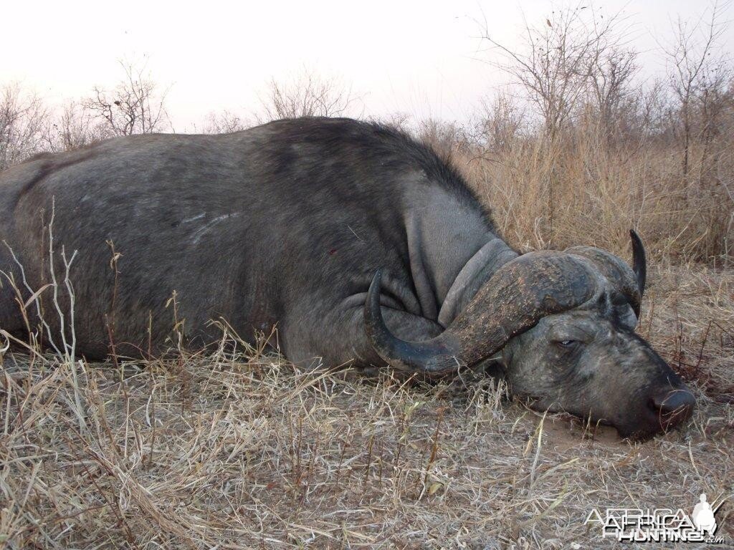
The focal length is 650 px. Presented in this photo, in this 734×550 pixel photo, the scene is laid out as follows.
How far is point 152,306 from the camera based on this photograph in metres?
3.53

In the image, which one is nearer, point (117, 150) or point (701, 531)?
point (701, 531)

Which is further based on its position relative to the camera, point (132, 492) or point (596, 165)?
point (596, 165)

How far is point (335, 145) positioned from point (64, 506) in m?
2.50

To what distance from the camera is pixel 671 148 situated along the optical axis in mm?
7309

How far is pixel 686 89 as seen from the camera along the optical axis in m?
7.07

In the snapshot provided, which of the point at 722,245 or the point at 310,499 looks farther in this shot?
the point at 722,245

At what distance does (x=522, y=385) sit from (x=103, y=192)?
2.52m

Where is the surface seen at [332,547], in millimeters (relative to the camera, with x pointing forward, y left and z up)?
(2010, 106, -848)

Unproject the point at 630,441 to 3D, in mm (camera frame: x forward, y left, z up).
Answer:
(2865, -1168, -739)

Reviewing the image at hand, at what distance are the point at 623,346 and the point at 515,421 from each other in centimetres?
63

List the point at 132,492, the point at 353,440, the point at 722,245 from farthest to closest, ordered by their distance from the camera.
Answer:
the point at 722,245 > the point at 353,440 > the point at 132,492

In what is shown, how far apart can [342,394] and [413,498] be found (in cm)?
105

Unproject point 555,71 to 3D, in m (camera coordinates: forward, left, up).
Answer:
(7.45, -2.17, 2.35)

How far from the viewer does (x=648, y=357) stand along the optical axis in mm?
2982

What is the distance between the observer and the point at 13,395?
8.61 ft

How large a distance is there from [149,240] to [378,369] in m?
1.45

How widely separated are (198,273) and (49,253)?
2.76 feet

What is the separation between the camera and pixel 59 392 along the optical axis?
2.83 m

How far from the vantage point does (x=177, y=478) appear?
7.43 feet

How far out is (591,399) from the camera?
9.93 ft

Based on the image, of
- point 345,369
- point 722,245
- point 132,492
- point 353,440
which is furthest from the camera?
point 722,245

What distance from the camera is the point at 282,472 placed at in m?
2.41
